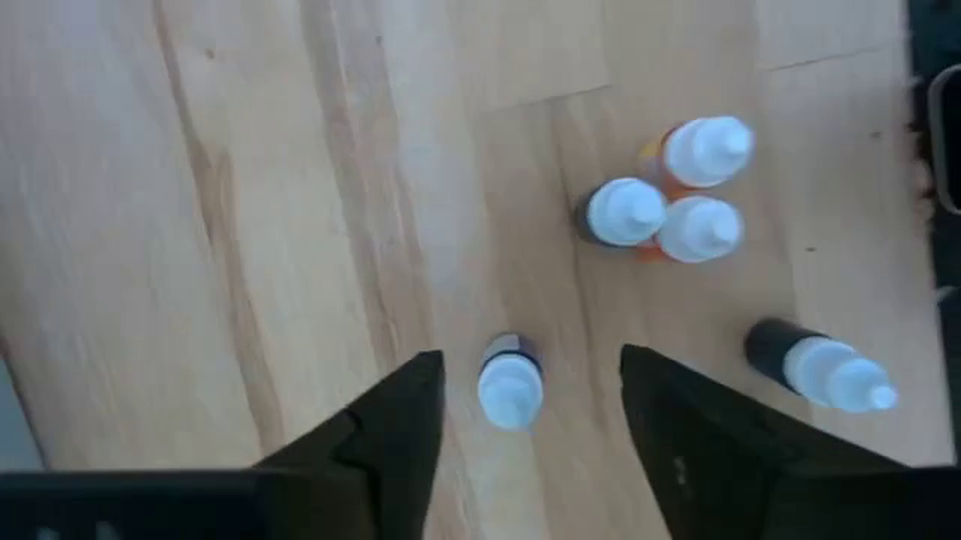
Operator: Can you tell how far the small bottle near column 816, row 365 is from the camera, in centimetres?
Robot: Maybe 12.6 centimetres.
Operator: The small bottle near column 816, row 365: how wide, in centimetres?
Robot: My estimate is 1.7 centimetres.
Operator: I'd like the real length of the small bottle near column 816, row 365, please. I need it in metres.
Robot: My estimate is 0.046 metres.
